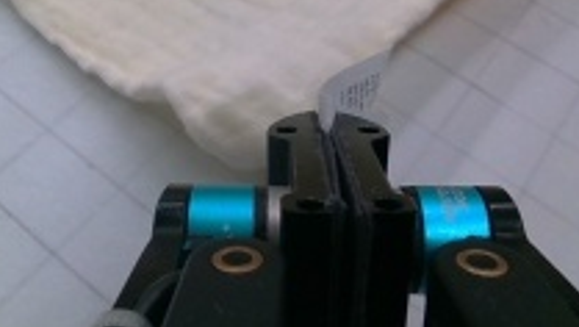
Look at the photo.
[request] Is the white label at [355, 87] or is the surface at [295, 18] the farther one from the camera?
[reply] Looks like the surface at [295, 18].
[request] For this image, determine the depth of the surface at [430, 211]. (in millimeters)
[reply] I'd estimate 85 mm.
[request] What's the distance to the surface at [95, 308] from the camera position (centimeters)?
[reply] I'd estimate 12.1 cm.
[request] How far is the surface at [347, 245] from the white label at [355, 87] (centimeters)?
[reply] 5.3 cm or so.
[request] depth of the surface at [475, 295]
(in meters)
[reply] 0.068 m or so.
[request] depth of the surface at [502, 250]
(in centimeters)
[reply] Looks like 7.6 cm.
